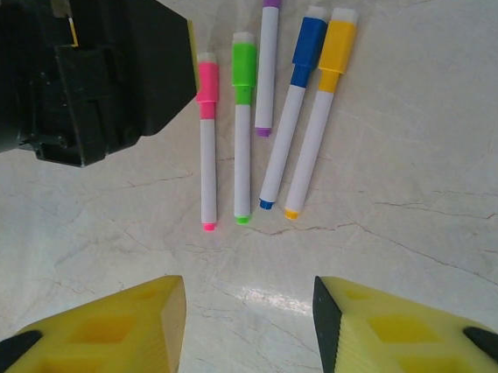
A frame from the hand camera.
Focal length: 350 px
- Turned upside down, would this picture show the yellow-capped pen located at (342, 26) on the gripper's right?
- no
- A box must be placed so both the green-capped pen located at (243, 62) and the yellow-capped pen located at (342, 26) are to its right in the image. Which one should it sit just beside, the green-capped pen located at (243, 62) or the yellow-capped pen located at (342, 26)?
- the green-capped pen
